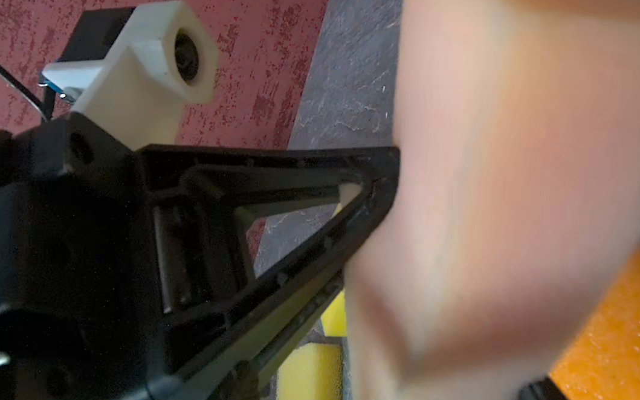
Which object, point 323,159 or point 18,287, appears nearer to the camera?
point 18,287

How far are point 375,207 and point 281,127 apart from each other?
551 mm

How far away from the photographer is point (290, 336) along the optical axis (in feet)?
0.412

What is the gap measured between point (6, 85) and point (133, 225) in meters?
0.534

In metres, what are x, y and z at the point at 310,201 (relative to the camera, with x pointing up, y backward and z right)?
(0.000, -0.140, -0.002)

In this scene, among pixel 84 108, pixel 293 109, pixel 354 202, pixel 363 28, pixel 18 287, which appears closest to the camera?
pixel 18 287

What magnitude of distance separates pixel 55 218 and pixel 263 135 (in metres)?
0.552

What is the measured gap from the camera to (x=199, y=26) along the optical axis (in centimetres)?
17.8

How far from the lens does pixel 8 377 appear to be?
0.294 ft

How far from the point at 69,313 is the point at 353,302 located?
65 mm

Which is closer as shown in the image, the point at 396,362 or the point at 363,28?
the point at 396,362

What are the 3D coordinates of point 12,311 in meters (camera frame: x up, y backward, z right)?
(-0.019, -0.089, -0.057)

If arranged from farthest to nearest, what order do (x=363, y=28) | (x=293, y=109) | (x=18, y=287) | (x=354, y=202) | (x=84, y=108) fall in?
(x=293, y=109), (x=363, y=28), (x=84, y=108), (x=354, y=202), (x=18, y=287)

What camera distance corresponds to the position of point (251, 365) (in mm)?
99

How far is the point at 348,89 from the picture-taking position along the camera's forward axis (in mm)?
443

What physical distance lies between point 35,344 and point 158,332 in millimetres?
22

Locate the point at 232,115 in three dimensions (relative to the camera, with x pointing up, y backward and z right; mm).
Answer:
(121, -625, -126)

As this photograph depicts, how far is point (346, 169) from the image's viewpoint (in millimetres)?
124

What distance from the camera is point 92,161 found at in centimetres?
11.1

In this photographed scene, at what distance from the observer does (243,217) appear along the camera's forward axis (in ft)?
0.488

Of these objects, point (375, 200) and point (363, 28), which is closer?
point (375, 200)

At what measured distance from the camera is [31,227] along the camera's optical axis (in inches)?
3.81

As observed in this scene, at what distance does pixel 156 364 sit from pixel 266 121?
22.21 inches
